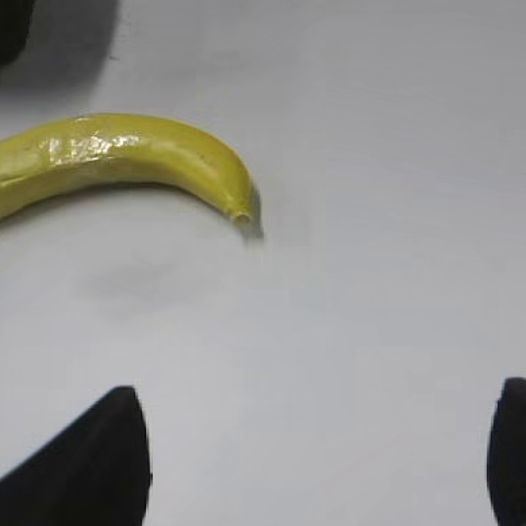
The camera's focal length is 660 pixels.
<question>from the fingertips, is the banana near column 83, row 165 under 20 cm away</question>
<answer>No.</answer>
